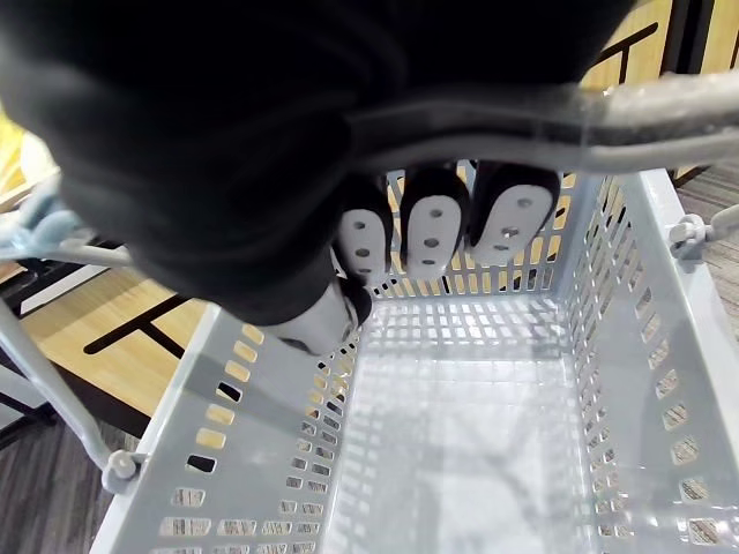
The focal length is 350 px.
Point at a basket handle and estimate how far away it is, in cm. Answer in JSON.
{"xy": [670, 110], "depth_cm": 5.7}
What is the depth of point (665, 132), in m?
0.058
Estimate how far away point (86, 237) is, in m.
0.173
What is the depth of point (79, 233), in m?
0.170
